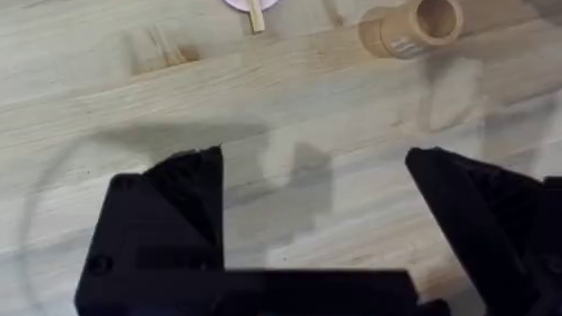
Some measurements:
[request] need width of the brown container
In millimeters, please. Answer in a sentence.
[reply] Width-wise, the brown container comes in at 55 millimetres.
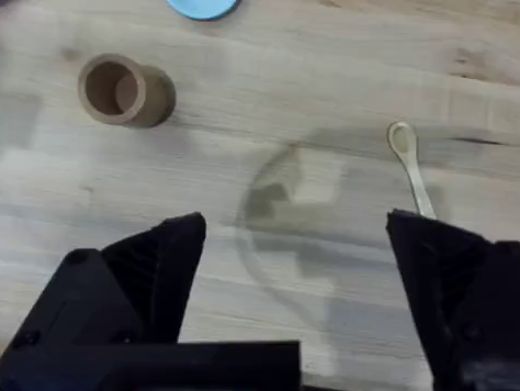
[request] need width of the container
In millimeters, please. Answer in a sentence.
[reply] Width-wise, the container comes in at 55 millimetres.
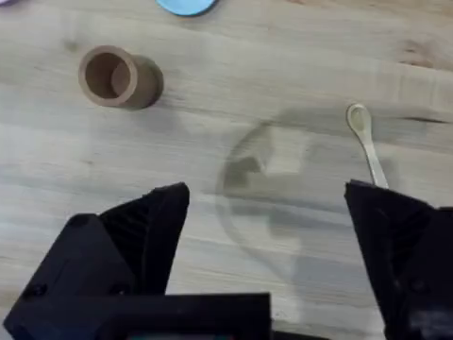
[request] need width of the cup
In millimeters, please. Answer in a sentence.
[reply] Width-wise, the cup comes in at 54 millimetres.
